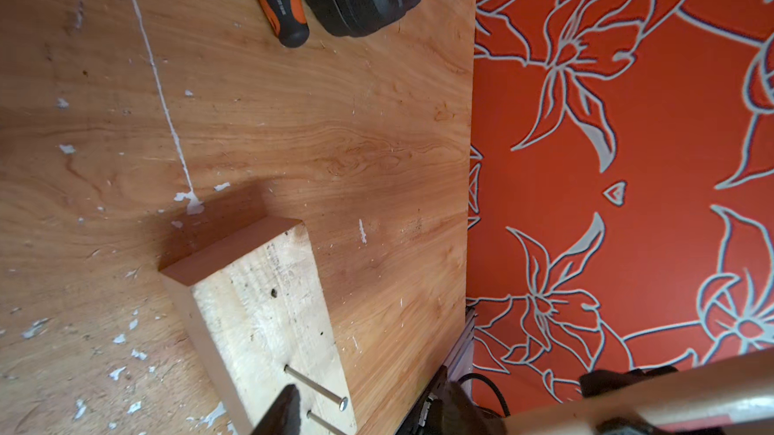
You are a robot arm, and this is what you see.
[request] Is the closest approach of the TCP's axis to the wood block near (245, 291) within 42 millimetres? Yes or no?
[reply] no
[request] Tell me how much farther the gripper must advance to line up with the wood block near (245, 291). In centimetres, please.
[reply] Roughly 7.3 centimetres.
